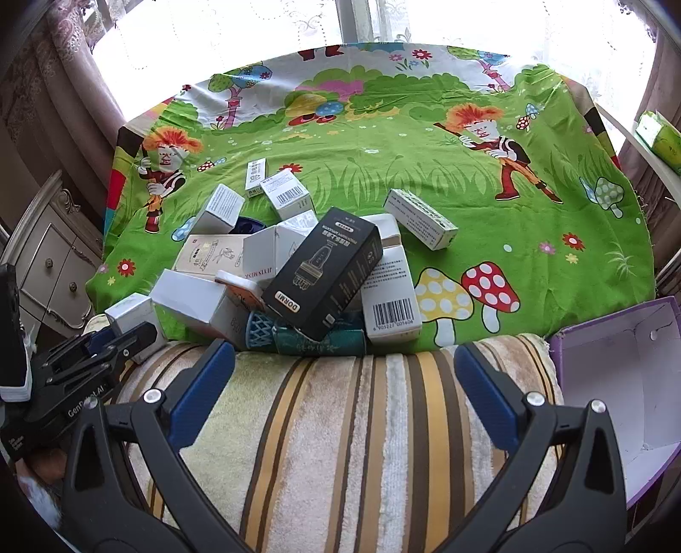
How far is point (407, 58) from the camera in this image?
0.439 meters

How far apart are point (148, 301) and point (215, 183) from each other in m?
0.279

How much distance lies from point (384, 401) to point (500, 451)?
72mm

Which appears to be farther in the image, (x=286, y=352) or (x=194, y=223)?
(x=194, y=223)

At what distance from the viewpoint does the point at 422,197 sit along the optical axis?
295 mm

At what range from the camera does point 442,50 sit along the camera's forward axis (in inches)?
16.74

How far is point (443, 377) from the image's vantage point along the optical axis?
0.455 feet

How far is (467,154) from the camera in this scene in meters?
0.339

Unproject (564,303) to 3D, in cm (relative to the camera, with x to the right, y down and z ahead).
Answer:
(21.5, 3.8, 18.7)

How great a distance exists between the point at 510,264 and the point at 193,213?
41.9 cm

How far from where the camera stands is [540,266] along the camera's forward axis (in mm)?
218

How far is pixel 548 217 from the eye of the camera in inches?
9.92

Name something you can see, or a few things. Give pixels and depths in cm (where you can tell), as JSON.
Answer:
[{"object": "black DORMI box", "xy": [323, 272], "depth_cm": 15.9}, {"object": "open purple box", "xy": [617, 383]}, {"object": "green packet", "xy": [659, 136]}, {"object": "pale dresser", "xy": [47, 263]}]

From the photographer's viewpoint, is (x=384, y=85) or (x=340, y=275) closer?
(x=340, y=275)

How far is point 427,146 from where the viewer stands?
0.359 meters

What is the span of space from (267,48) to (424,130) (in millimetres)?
457

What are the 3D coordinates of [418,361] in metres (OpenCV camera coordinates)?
(0.049, 0.065, 0.162)

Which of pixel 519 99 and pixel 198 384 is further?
pixel 519 99
